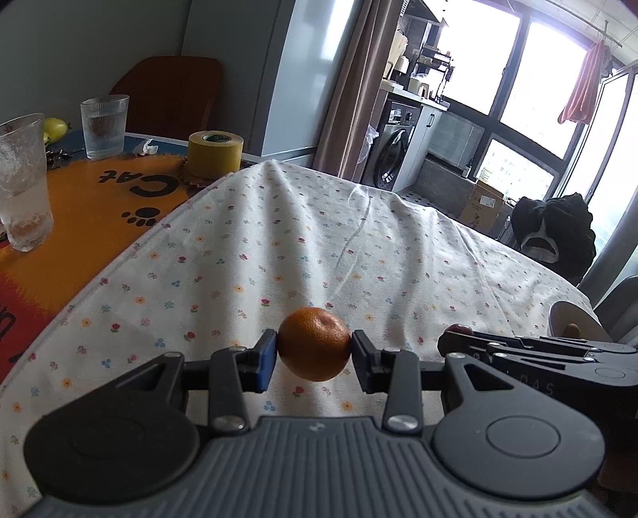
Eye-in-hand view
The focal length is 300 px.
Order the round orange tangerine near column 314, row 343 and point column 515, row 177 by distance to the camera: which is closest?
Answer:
the round orange tangerine near column 314, row 343
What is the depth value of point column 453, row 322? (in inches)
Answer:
10.7 inches
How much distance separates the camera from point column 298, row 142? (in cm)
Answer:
102.6 centimetres
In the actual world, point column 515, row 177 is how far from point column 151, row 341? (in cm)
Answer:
298.6 centimetres
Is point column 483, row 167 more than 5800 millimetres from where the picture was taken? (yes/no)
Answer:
no
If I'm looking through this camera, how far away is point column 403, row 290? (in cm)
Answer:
28.7 centimetres
